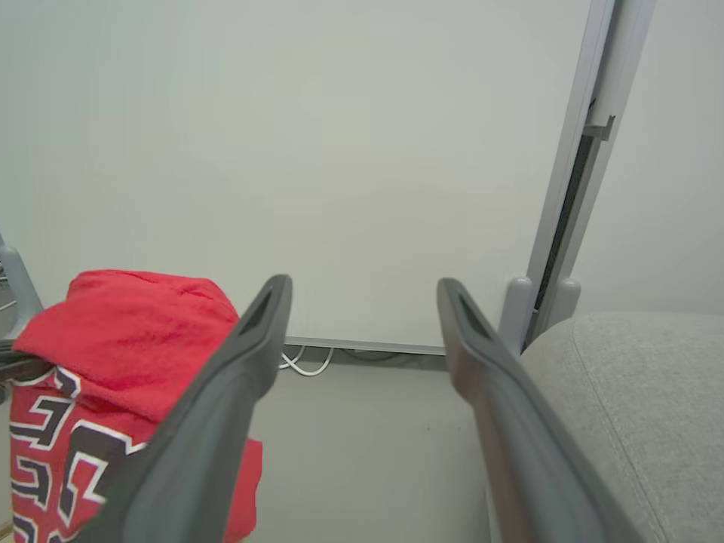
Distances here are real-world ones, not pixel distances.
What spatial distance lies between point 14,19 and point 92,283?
0.582 meters

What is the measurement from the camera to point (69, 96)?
0.547 metres

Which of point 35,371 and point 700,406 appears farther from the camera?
point 700,406

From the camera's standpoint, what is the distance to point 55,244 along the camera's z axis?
680mm

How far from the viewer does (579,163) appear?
0.535 meters

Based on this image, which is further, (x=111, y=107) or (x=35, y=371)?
(x=111, y=107)

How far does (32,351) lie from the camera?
17.7 centimetres

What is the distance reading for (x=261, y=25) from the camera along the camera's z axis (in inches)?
18.95

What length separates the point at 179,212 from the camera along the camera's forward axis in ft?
2.043

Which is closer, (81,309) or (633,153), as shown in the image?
(81,309)

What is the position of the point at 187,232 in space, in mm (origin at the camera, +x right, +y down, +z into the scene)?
(-302, -67, 640)

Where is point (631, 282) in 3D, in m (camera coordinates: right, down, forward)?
(0.457, 0.019, 0.609)

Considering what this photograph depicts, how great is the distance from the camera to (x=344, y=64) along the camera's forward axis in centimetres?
49.5

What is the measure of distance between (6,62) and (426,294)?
753 mm

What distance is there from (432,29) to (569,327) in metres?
0.399

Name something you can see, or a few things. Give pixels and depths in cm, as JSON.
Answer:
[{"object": "seat", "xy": [679, 391], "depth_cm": 25.2}, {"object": "grey stand", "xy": [566, 188], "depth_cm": 54.8}]

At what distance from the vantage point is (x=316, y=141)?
1.794 feet

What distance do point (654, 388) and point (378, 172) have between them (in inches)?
16.79
